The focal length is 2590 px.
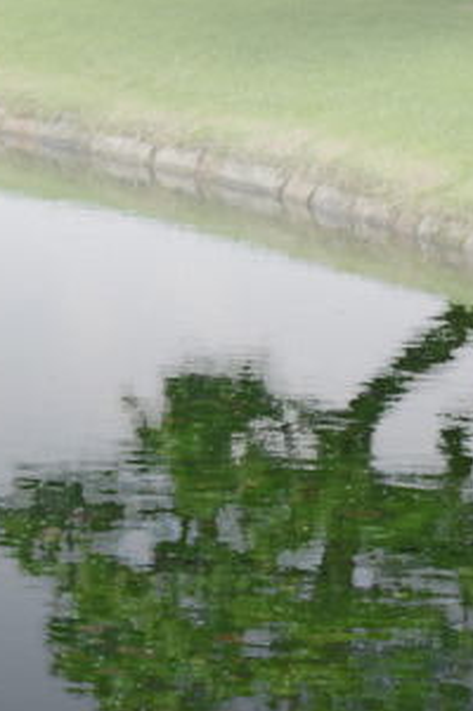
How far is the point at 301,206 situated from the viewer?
73.8 ft

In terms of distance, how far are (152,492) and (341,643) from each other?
2.50m

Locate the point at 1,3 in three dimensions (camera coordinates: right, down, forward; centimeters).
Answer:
(-314, -468, 3434)

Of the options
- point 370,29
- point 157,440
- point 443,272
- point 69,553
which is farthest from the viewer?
point 370,29

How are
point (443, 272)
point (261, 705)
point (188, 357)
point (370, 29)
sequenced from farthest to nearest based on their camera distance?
point (370, 29)
point (443, 272)
point (188, 357)
point (261, 705)

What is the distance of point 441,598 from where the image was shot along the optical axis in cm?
1011

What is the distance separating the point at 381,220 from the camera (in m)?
21.5

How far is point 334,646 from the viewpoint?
369 inches

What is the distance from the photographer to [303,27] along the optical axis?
30.3m

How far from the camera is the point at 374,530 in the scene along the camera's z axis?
1126cm

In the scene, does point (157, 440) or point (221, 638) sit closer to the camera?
point (221, 638)

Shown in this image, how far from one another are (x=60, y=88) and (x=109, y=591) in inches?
751

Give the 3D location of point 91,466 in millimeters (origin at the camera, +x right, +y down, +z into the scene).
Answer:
(-678, 516, 12207)

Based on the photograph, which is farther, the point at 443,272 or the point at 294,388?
the point at 443,272

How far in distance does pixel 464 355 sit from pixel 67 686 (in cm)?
710

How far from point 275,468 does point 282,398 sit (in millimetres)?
1773

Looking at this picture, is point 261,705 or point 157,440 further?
point 157,440

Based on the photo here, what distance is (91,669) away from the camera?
9054 mm

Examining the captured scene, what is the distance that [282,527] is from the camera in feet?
37.0

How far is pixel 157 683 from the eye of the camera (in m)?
8.90

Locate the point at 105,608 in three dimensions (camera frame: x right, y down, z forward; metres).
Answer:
(-0.49, 0.94, 9.81)

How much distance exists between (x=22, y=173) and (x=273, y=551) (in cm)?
1379

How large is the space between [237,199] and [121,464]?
10800mm
